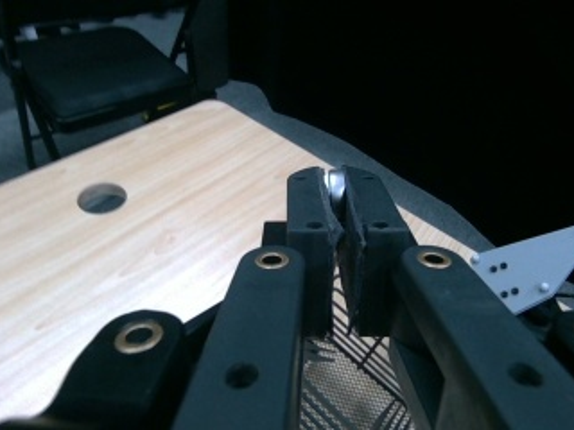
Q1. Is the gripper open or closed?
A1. Closed, or nearly so.

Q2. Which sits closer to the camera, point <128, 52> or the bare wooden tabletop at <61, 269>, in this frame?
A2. The bare wooden tabletop at <61, 269>.

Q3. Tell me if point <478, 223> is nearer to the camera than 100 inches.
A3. Yes.

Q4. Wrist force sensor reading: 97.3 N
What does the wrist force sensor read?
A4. 97.3 N

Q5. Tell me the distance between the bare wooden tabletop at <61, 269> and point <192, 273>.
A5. Approx. 5 inches.

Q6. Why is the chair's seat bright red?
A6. The chair's seat isn't red; it's black.

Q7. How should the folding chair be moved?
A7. Lift it by its frame.

